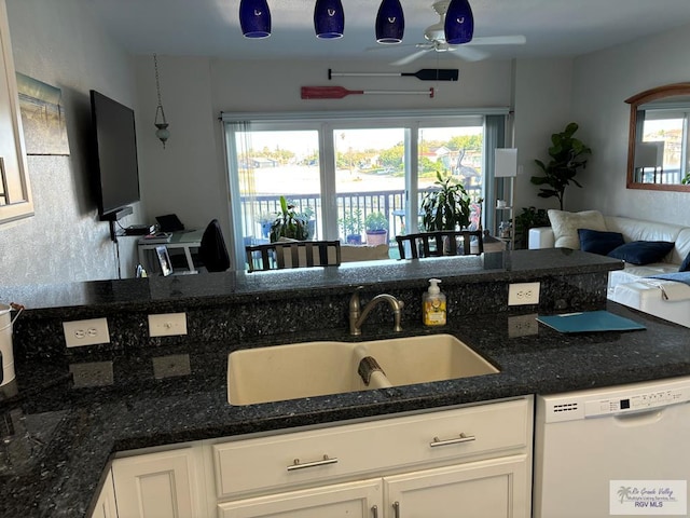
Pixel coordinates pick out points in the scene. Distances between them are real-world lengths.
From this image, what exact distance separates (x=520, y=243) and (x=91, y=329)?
18.7 ft

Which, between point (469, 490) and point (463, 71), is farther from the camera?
point (463, 71)

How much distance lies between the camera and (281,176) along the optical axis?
5.98 metres

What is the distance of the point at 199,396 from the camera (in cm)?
124

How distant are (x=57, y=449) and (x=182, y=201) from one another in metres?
4.81

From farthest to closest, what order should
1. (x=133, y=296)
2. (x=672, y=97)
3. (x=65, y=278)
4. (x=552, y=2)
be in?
1. (x=672, y=97)
2. (x=552, y=2)
3. (x=65, y=278)
4. (x=133, y=296)

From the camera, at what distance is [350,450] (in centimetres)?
118

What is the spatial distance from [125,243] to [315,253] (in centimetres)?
252

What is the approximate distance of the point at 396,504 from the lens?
1221 millimetres

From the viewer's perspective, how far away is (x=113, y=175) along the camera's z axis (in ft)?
11.6

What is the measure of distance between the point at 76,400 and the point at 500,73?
20.2 ft

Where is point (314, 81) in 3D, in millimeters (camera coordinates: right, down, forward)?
(-356, -2056, 5770)

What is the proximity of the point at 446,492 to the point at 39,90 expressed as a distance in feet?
8.58

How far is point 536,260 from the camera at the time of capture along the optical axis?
198 cm

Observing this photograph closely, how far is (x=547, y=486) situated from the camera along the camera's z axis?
1.31 meters

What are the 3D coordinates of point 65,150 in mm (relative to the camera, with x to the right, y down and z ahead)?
(-1618, -627, 2879)

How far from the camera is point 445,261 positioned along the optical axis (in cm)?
204

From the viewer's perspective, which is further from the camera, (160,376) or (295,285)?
(295,285)

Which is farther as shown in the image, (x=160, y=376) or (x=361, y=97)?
(x=361, y=97)

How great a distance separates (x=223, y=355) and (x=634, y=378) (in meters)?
1.14

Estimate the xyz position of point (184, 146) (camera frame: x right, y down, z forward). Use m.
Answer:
(-1.76, -1.24, 5.46)

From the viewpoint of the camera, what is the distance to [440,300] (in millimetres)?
1691

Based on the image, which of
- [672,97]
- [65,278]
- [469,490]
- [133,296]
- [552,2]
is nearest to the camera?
[469,490]
